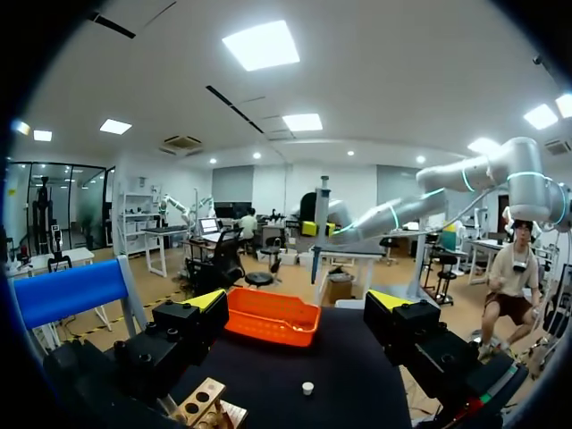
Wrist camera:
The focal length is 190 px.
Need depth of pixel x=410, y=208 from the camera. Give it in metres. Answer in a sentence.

In camera coordinates, pixel x=410, y=208 has a depth of 0.55 metres.

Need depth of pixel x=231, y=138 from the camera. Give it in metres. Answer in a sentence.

In camera coordinates, pixel x=231, y=138 has a depth of 3.55 metres.

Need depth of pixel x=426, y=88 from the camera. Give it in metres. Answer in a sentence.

In camera coordinates, pixel x=426, y=88 has a depth of 1.40 metres.

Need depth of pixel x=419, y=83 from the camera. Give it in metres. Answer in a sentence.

In camera coordinates, pixel x=419, y=83 has a depth of 1.36 metres.

